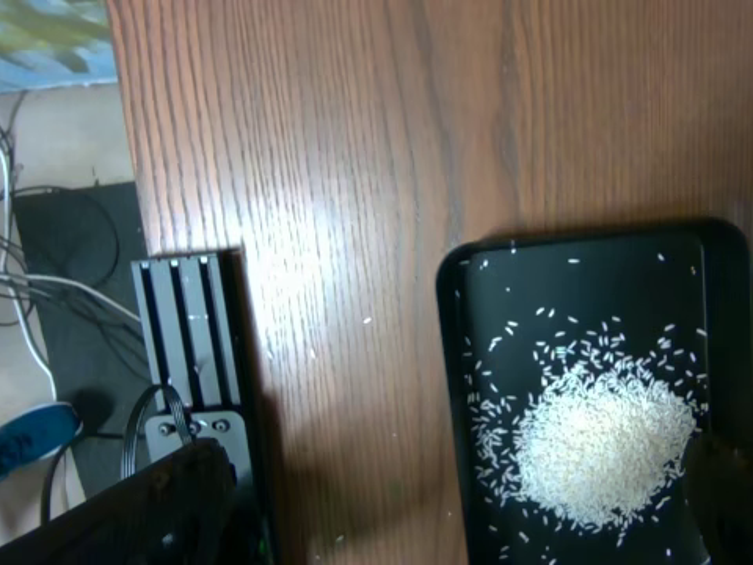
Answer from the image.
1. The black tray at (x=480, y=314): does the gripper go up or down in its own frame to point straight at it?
down
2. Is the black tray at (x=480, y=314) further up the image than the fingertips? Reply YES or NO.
YES
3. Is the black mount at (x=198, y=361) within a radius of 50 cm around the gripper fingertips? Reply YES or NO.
YES
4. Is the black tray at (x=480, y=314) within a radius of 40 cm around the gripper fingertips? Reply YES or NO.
YES
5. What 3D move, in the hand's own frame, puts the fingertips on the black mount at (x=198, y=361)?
17.2 cm to the left, 12.7 cm down, 21.4 cm forward
